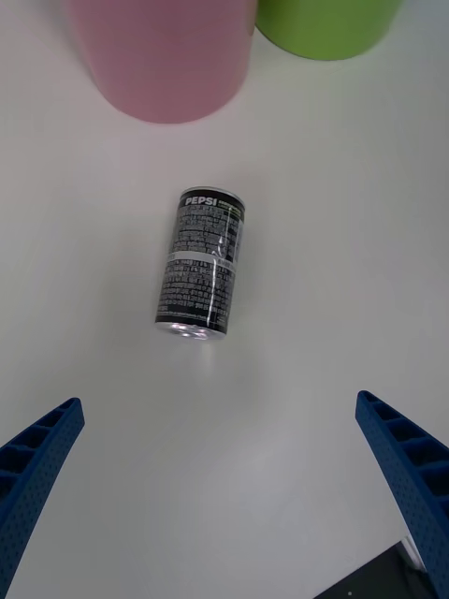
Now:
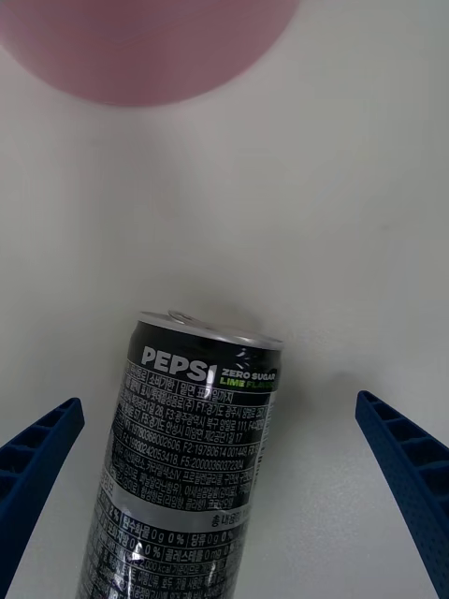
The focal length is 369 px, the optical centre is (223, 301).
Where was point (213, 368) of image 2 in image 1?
[215, 199]
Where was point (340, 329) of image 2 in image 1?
[273, 214]
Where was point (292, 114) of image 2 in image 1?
[244, 125]
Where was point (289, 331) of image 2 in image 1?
[249, 216]
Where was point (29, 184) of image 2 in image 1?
[120, 160]
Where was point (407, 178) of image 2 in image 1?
[300, 149]
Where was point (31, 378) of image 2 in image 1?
[123, 245]
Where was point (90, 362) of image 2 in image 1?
[153, 235]
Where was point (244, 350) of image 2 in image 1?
[227, 196]
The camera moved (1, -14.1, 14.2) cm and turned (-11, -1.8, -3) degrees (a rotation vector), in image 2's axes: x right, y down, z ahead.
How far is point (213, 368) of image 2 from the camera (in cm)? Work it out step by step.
In image 1: (215, 199)
Lens distortion: small
With the camera's turn undone = (215, 199) rotated by (11, 1.8, 3) degrees = (234, 117)
Parallax in y = 117 − 368 = -251 px
Pixels from centre = 117 − 301 = -184 px
Depth = (focal length × move down − pixels from centre × move ahead) / parallax = (369 × (-14.1) − (-184) × 14.2) / (-251) = (-5202.9 − (-2612.8)) / (-251) = -2590.1 / (-251) = 10.3 cm
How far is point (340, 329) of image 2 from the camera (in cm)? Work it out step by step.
In image 1: (273, 214)
Lens distortion: small
With the camera's turn undone = (273, 214) rotated by (11, 1.8, 3) degrees = (295, 137)
Parallax in y = 137 − 329 = -192 px
Pixels from centre = 137 − 301 = -164 px
Depth = (focal length × move down − pixels from centre × move ahead) / parallax = (369 × (-14.1) − (-164) × 14.2) / (-192) = (-5202.9 − (-2328.8)) / (-192) = -2874.1 / (-192) = 15.0 cm
